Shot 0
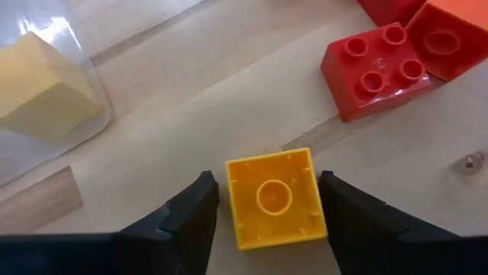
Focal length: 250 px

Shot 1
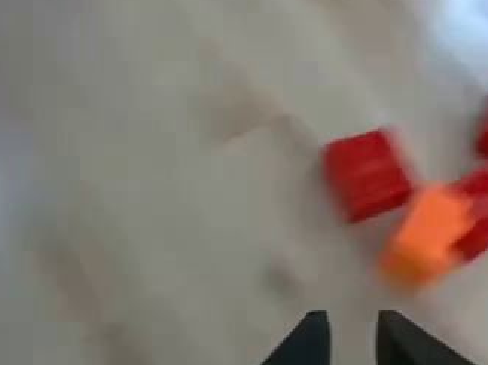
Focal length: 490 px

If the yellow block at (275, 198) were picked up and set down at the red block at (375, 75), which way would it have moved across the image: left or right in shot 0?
right
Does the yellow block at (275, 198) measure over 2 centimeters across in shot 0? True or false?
true
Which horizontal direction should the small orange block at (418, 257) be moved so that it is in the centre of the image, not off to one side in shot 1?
left
